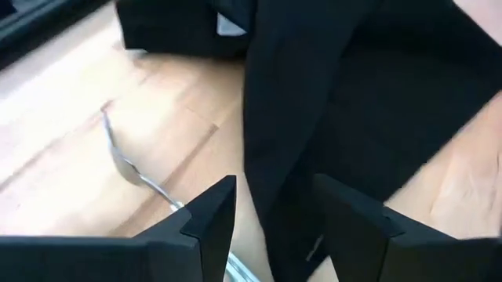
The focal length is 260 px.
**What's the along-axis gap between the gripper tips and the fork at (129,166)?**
Roughly 4.9 cm.

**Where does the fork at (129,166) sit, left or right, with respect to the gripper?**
Left!

